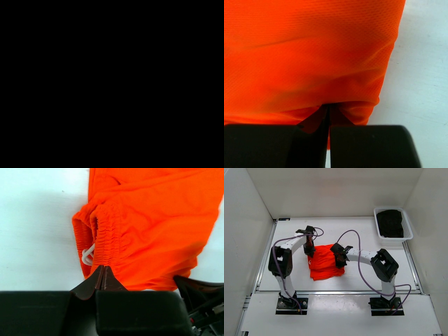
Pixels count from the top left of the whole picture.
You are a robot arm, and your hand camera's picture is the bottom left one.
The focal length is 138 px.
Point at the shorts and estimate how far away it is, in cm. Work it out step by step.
Pixel: (150, 220)
Edges: (73, 229), (212, 229)
Span in pixels = 212 - 73 = 139 px
Actual span ≈ 28.0 cm
Distance = focal length * actual span / span in pixels = 138 * 28.0 / 139 = 27.8 cm
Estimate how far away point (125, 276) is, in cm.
29.3
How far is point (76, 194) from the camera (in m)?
0.230
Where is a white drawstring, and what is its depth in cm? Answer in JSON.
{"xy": [85, 254], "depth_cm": 24.4}
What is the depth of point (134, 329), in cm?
2.8
